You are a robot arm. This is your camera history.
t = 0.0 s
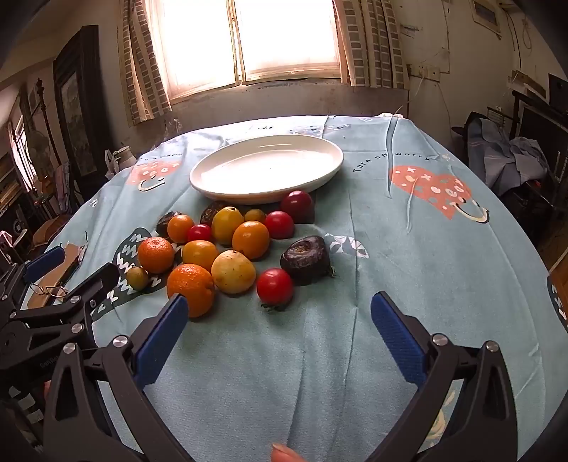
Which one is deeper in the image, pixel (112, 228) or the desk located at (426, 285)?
pixel (112, 228)

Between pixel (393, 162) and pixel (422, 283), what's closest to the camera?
pixel (422, 283)

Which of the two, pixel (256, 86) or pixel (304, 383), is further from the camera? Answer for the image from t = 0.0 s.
pixel (256, 86)

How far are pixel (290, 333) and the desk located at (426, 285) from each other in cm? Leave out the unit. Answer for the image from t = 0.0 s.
12.4

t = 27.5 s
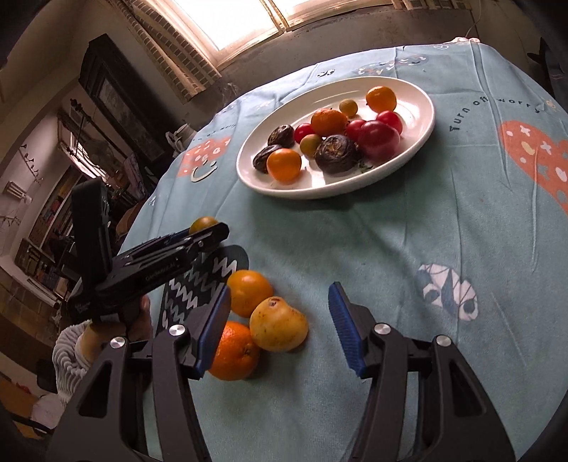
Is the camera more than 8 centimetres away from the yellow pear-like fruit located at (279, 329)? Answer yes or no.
Yes

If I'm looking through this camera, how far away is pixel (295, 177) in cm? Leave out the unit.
23.2

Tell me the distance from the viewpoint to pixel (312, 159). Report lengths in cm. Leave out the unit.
23.9

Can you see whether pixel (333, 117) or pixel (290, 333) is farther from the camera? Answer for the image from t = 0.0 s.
pixel (333, 117)

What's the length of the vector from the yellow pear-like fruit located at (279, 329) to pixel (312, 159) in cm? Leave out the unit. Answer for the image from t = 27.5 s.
18.6

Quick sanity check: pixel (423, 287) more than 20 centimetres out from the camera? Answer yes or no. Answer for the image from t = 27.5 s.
No

